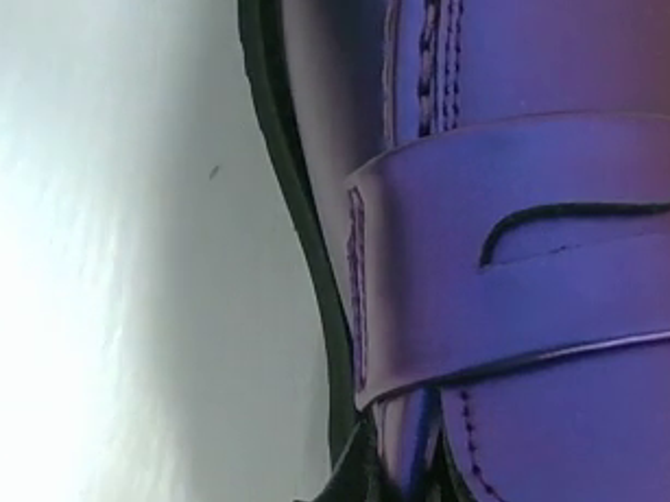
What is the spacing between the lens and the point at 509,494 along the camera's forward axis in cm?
9.7

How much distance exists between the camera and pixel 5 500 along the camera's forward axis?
0.207 m

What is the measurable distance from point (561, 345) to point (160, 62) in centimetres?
12.9

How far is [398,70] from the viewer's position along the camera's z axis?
0.114m

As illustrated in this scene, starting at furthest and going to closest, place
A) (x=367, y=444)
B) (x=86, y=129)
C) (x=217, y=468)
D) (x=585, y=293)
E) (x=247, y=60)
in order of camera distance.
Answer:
(x=217, y=468) → (x=86, y=129) → (x=247, y=60) → (x=367, y=444) → (x=585, y=293)

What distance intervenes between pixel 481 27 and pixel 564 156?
0.066ft

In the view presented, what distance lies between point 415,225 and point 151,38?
0.109 meters

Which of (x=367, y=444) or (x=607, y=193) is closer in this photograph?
(x=607, y=193)

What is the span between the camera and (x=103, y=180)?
0.652 ft

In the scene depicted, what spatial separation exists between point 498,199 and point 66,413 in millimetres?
140

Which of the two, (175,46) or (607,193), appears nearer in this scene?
(607,193)

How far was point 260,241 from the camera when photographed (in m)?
0.212

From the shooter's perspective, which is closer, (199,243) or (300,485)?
(199,243)

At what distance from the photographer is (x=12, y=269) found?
0.647ft

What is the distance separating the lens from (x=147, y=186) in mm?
202

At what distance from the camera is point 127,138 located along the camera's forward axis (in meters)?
0.198

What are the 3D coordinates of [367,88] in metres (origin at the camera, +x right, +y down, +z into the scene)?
(0.005, -0.022, 0.121)

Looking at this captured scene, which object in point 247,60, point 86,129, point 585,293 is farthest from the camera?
point 86,129

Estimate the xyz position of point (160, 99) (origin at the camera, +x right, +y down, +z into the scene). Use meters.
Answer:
(-0.038, -0.033, 0.199)

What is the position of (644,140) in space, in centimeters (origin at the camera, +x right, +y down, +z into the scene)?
(3.9, -1.4, 10.7)

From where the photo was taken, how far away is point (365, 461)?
0.117 meters

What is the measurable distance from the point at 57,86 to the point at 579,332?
5.33 inches

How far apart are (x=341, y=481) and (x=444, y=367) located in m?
0.023
